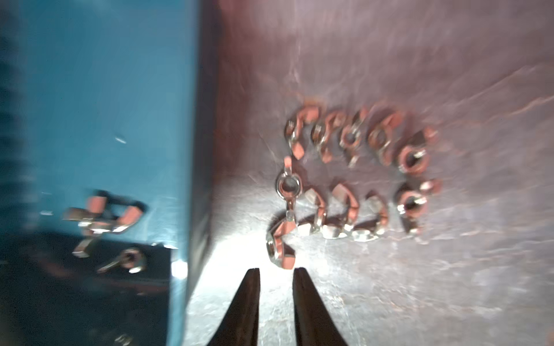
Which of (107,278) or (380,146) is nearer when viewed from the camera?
(380,146)

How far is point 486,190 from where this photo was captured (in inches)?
5.42

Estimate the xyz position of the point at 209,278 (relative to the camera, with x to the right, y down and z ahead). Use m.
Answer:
(-0.052, 0.082, 0.157)

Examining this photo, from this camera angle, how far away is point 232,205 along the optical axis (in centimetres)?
14.8

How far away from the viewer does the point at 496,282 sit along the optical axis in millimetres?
147

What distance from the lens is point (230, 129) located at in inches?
5.48

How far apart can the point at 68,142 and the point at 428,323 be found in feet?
1.005

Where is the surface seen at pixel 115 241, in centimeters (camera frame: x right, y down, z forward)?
(-12.6, 5.3, 15.5)

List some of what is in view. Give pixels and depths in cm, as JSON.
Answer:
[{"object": "box", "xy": [104, 89], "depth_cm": 14.0}, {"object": "table", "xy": [420, 299], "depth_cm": 15.2}]

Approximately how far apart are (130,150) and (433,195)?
0.225m

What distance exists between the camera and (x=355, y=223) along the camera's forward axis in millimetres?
145

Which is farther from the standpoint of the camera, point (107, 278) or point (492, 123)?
point (107, 278)

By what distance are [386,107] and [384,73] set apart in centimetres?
2.1

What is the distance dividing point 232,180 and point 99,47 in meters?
0.126

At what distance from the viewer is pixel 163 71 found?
13.8cm

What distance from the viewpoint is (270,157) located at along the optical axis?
0.141m

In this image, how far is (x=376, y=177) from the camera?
0.140m
